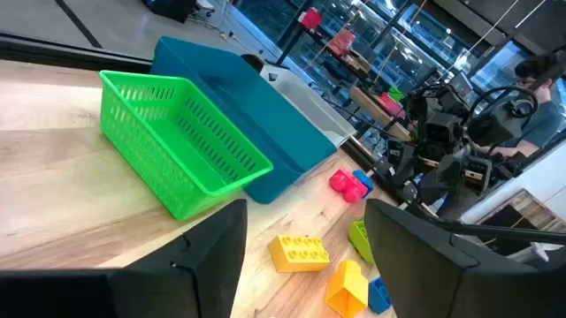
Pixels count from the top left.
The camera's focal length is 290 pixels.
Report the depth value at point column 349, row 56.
161.2 in or so.

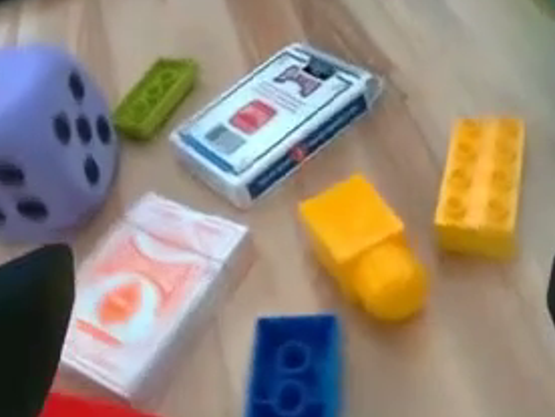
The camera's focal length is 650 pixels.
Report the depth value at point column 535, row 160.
12.1 in or so.

